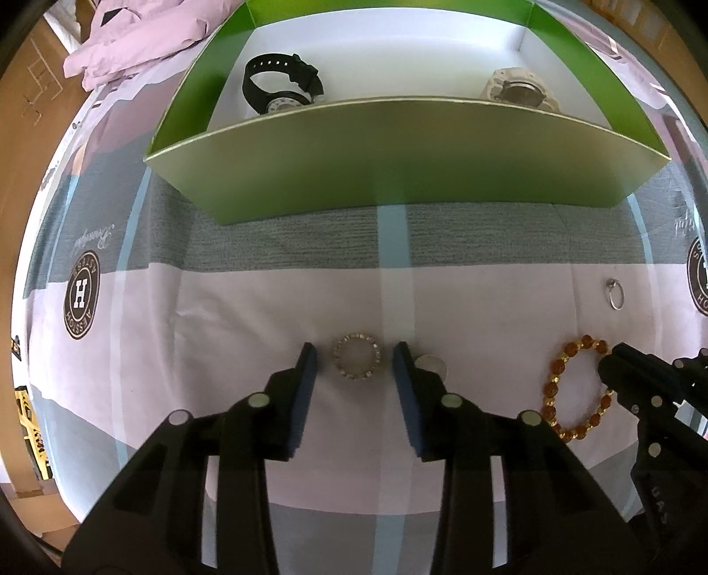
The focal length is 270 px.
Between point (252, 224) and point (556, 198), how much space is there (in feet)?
0.57

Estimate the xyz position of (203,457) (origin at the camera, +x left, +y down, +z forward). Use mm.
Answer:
(43, 50, 56)

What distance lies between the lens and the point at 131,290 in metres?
0.14

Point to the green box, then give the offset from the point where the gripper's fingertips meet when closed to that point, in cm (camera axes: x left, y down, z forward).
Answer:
(398, 159), offset (-1.8, -8.2, -3.2)

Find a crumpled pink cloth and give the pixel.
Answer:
(132, 40)

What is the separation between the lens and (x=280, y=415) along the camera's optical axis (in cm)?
7.0

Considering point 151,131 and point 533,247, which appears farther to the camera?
point 151,131

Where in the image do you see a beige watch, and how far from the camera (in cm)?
[520,90], 11.9 cm

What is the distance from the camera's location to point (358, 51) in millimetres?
173

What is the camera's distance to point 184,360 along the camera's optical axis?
0.12m

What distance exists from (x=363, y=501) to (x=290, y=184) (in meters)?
0.15

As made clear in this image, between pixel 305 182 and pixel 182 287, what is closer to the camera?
pixel 305 182

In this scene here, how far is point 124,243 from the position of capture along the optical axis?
152mm

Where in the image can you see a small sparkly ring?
(356, 362)

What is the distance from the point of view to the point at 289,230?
137mm

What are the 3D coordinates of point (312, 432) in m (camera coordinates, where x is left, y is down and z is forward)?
(0.019, 0.071, 0.112)

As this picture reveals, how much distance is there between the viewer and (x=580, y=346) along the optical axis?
10.5 cm

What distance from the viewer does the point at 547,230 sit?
0.406 feet

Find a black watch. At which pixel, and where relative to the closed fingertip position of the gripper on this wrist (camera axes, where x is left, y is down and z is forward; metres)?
[278,84], offset (0.059, -0.190, 0.037)

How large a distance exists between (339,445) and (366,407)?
2.3 cm

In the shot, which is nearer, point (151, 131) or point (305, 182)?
point (305, 182)

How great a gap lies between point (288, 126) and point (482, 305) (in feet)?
0.36
